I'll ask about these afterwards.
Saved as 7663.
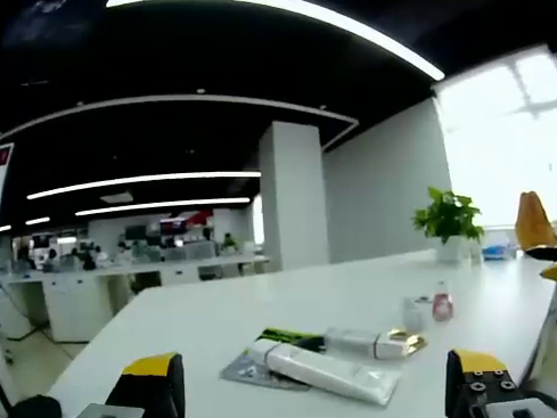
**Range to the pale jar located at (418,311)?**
~32.5 cm

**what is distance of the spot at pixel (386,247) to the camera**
~291.8 cm

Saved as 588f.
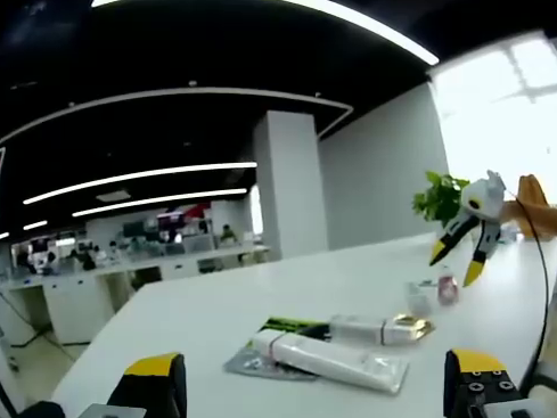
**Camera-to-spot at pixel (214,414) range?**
~15.7 cm

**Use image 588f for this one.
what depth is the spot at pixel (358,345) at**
~25.7 cm

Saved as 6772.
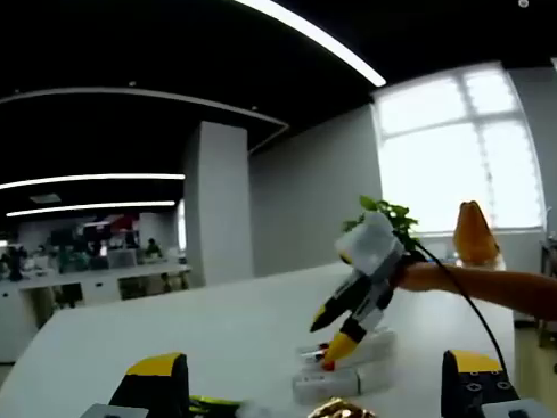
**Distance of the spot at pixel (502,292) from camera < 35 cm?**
Yes

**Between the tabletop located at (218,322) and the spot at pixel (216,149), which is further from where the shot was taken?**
The spot at pixel (216,149)

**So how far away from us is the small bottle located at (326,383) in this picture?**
~22.6 cm

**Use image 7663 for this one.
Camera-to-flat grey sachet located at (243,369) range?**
~26.0 cm

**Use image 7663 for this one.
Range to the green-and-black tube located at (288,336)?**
~35.3 cm

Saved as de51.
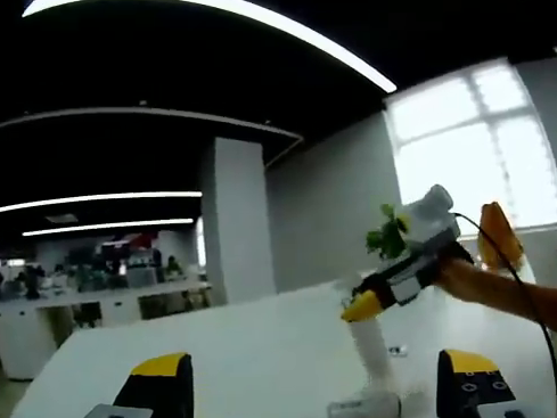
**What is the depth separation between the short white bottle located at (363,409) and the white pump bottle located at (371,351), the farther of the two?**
~6.9 cm

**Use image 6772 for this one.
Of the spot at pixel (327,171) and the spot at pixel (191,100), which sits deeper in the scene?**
The spot at pixel (327,171)

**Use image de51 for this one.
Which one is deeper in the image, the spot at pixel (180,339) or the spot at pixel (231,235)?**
The spot at pixel (231,235)

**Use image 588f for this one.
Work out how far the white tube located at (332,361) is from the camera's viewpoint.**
~20.8 cm

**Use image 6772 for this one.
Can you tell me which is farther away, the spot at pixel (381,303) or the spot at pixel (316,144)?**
The spot at pixel (316,144)

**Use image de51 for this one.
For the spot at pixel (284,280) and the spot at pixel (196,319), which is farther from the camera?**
The spot at pixel (284,280)

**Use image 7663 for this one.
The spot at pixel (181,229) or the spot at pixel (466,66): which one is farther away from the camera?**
The spot at pixel (181,229)

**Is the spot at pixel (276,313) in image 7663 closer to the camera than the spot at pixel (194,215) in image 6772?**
Yes

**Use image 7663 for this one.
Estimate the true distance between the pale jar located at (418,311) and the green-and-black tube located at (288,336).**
~22.4 cm

